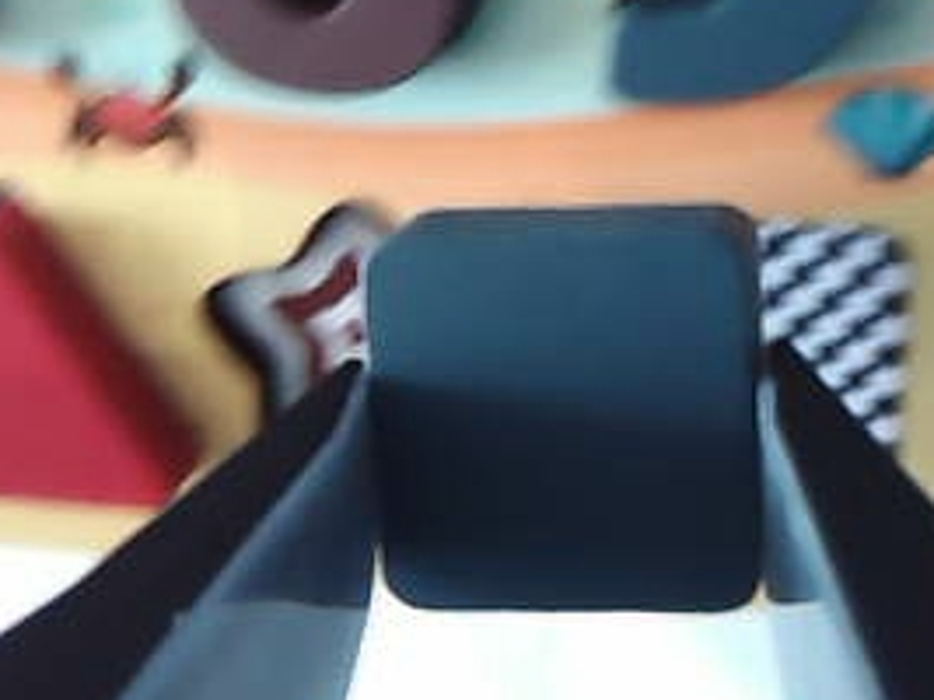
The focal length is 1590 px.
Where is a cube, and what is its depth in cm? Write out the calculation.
Pixel: (568, 404)
Edge pixels: (564, 211), (564, 610)
Size in pixels = 610 − 211 = 399 px
True size ≈ 3.2 cm
Depth = focal length × true size ÷ size in pixels = 1590 × 3.2 ÷ 399 = 12.8 cm
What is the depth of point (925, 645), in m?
0.080
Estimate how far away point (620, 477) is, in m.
0.125
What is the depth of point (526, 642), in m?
0.175
